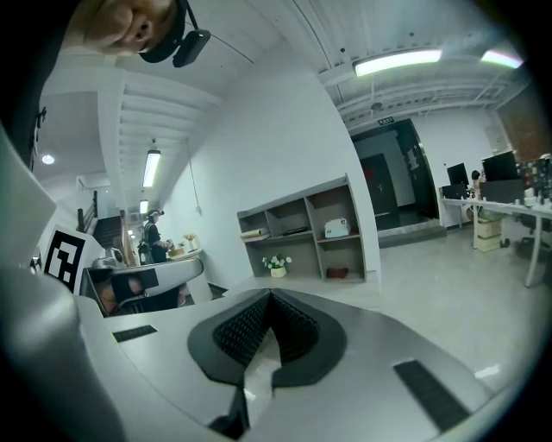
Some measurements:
depth of the spot at column 375, row 152
Answer in inches.
Answer: 104.2
how far is it the spot at column 230, row 289 to the spot at column 202, row 235
Answer in inches.
Answer: 44.2
Give me the depth of the spot at column 202, row 235. Answer in inches.
Answer: 69.1
